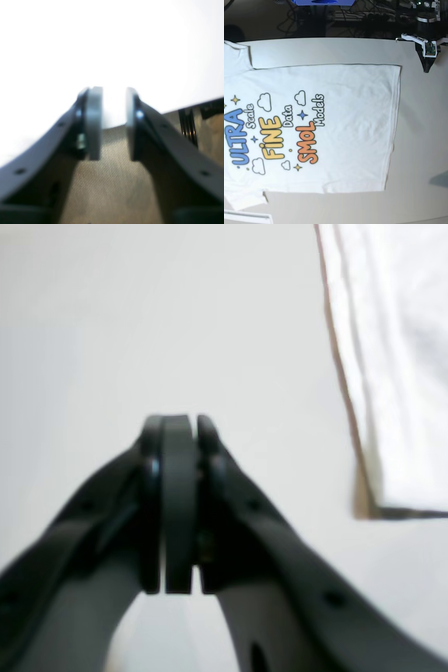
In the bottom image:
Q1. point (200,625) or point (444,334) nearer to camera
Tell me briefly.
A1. Between point (200,625) and point (444,334), the one that comes first in depth is point (200,625).

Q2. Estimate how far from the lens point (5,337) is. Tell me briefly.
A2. The camera sees point (5,337) at a depth of 30 centimeters.

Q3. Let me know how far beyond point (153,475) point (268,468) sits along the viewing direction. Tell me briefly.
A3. Point (268,468) sits deeper in the scene than point (153,475), by 9 centimeters.

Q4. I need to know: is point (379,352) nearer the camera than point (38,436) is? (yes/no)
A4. yes

